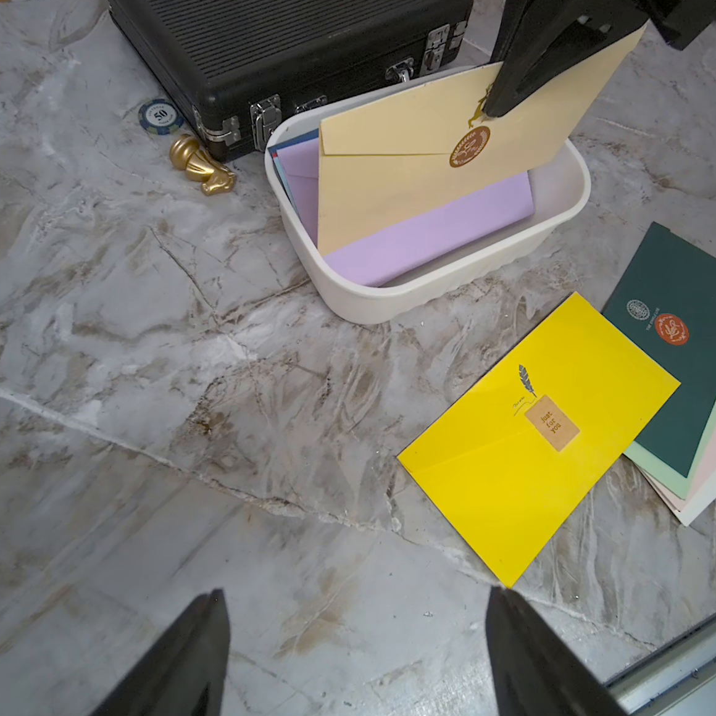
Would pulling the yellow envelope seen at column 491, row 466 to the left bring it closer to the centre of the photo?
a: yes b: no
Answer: a
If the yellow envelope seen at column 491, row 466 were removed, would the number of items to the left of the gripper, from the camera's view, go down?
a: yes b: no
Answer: b
